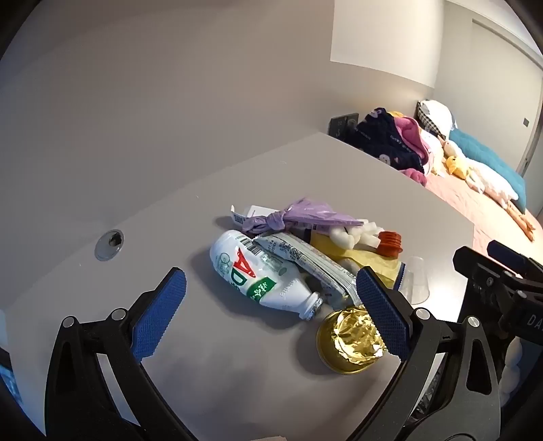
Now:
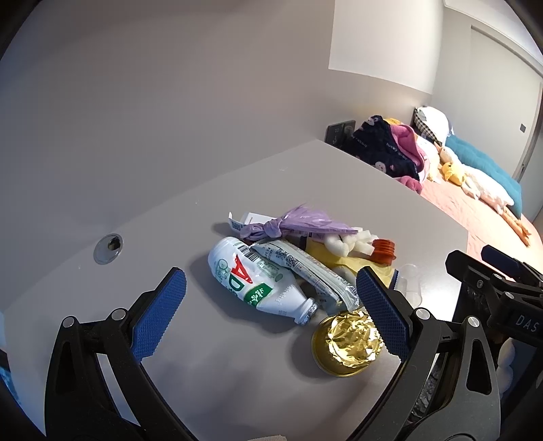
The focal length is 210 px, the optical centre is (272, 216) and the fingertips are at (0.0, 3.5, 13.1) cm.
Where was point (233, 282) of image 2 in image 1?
[235, 277]
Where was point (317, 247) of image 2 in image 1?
[322, 240]
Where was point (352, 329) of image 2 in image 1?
[359, 324]
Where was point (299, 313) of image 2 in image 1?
[304, 308]
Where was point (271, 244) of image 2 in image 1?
[274, 236]
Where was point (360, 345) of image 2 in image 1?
[367, 341]
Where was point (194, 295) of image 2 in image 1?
[196, 291]
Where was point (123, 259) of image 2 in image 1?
[125, 255]
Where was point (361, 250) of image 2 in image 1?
[367, 242]
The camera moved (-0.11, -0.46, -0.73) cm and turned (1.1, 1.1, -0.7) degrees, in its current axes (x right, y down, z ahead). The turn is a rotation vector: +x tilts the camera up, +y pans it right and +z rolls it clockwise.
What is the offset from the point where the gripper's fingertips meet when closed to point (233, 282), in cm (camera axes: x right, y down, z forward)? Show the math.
Match in image 1: (235, 277)
Lens distortion: small
Corrected for the turn = (235, 277) rotated by (-1.1, -1.1, 0.7) degrees = (230, 281)
Parallax in x = 230 - 233 = -3 px, too small to triangulate
Depth: about 22.0 cm
Right of the camera: about -4.3 cm
Down from the camera: about 7.4 cm
Offset = (right, down, depth) - fingertips = (-4.3, 7.4, 22.0) - (0.0, 3.5, 13.1) = (-4.3, 3.9, 8.9) cm
If I closed now, would that point be between the fingertips? no
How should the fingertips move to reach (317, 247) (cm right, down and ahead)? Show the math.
Match in image 1: (322, 240)
Lens distortion: small
Corrected for the turn = (322, 240) rotated by (-1.1, -1.1, 0.7) degrees = (318, 245)
Parallax in y = 245 - 247 = -2 px, too small to triangulate
Depth: about 25.8 cm
Right of the camera: about 5.7 cm
Down from the camera: about 4.0 cm
Offset = (right, down, depth) - fingertips = (5.7, 4.0, 25.8) - (0.0, 3.5, 13.1) = (5.7, 0.5, 12.7) cm
If I closed now, would that point be between the fingertips? no
